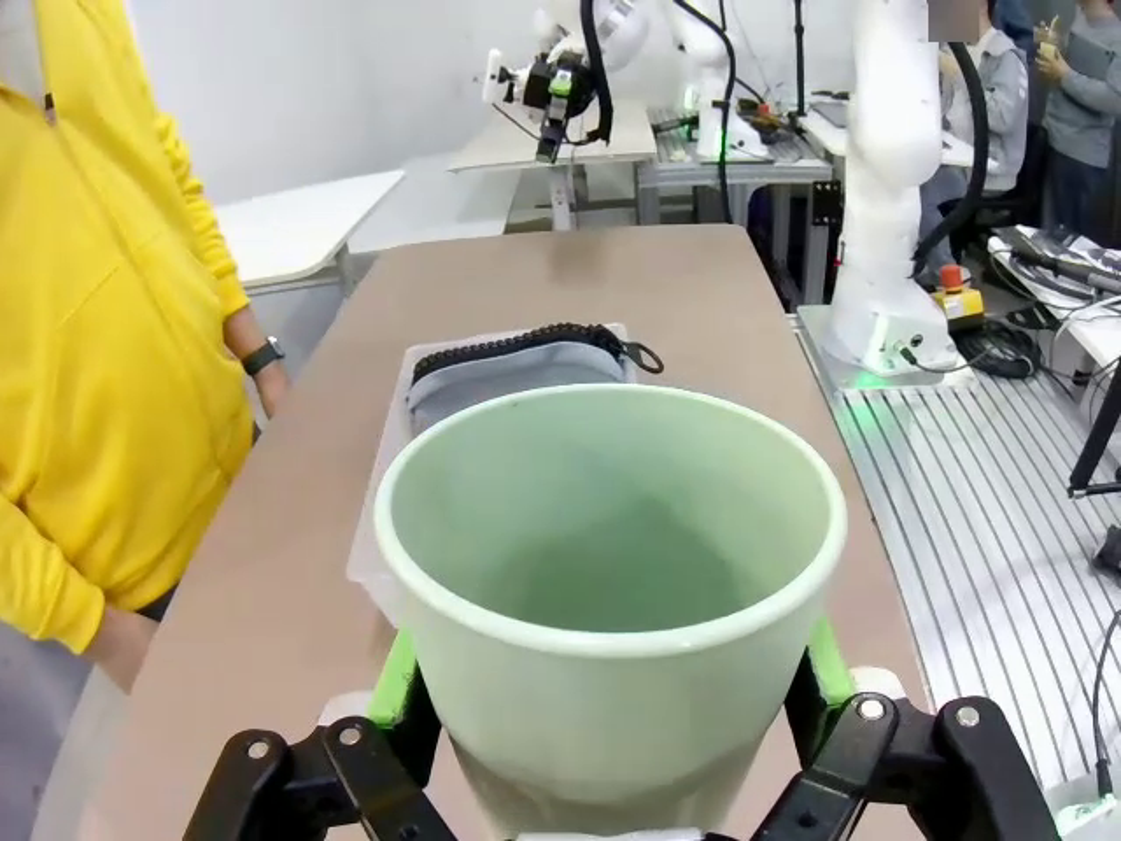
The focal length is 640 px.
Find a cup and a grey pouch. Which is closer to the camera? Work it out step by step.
Cup: at (613, 556), depth: about 14.8 cm
Grey pouch: at (557, 354), depth: about 54.1 cm
Comparison: 14.8 < 54.1
Closer to the camera: cup
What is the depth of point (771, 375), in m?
0.645
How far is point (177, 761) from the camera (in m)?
0.361
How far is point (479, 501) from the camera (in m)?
0.132
